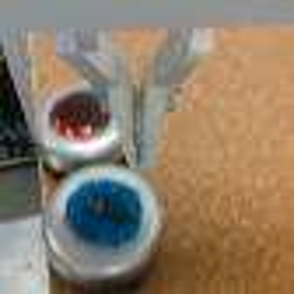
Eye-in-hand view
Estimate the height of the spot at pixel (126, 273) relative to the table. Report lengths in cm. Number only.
3.0
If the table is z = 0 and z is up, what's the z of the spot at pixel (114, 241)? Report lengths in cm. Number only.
4.2
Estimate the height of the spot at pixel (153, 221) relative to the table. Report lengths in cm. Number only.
3.6
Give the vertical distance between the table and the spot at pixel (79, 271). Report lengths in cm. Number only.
3.5
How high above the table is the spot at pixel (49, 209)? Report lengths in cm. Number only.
4.0
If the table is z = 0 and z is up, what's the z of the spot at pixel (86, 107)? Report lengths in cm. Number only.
4.3
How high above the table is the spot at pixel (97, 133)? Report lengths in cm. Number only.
4.0
